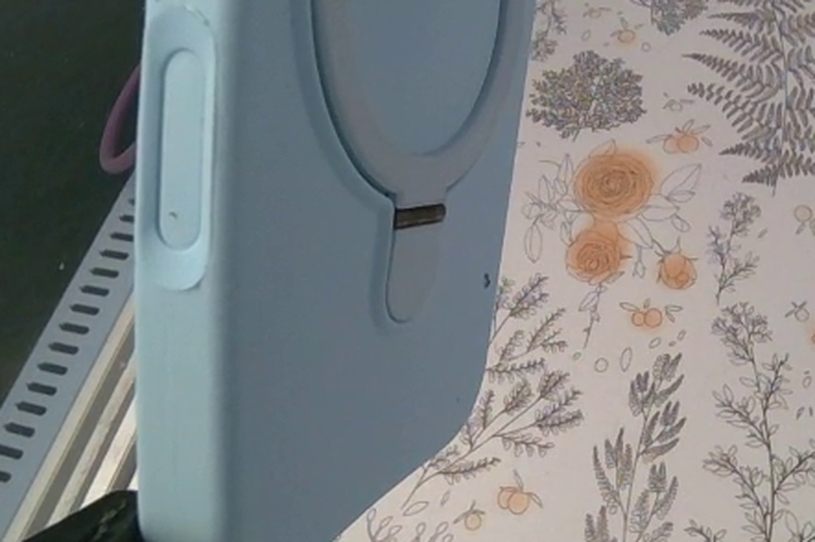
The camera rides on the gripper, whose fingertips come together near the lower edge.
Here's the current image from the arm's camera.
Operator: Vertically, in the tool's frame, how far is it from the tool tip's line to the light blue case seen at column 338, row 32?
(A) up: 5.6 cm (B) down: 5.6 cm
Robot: (A)
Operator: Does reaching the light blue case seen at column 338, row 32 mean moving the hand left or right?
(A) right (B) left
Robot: (B)
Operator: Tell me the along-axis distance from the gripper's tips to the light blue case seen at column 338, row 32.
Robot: 1.4 cm.
